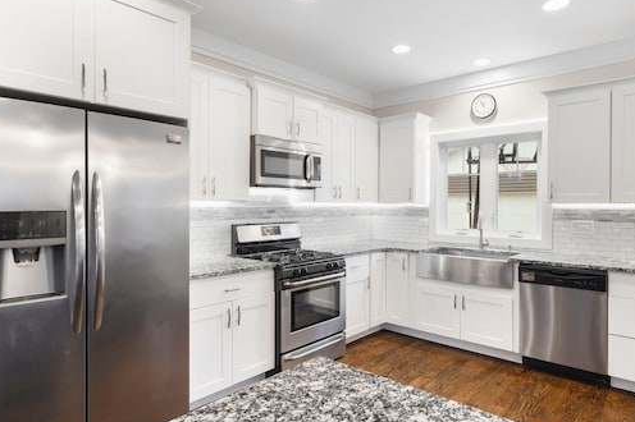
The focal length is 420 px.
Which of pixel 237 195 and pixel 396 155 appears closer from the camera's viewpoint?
pixel 237 195

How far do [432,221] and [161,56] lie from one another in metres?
3.24

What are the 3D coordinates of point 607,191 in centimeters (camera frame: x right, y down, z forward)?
(228, -15, 318)

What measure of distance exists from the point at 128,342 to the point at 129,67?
138 centimetres

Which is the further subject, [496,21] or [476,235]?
[476,235]

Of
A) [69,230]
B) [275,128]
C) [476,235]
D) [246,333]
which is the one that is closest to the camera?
[69,230]

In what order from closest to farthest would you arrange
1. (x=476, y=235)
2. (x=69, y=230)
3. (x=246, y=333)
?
(x=69, y=230)
(x=246, y=333)
(x=476, y=235)

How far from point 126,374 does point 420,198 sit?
129 inches

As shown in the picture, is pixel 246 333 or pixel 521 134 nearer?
pixel 246 333

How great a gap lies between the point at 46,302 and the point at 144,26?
144 centimetres

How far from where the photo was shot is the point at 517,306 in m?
3.44

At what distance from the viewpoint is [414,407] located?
36.2 inches

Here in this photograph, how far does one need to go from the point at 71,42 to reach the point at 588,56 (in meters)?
3.77

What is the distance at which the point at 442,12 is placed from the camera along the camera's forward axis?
9.44ft

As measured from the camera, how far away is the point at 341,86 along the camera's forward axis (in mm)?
4592

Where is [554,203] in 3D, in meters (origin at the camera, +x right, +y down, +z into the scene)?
(2.06, -0.06, 3.53)

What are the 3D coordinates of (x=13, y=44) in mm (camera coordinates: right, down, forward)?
(-1276, -703, 1830)

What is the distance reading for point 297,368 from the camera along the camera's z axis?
116 centimetres

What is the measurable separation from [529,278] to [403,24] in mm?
2243

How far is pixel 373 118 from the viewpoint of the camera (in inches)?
182

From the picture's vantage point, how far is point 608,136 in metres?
3.17

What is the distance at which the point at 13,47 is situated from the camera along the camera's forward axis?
1832 millimetres

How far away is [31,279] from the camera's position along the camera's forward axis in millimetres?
1839
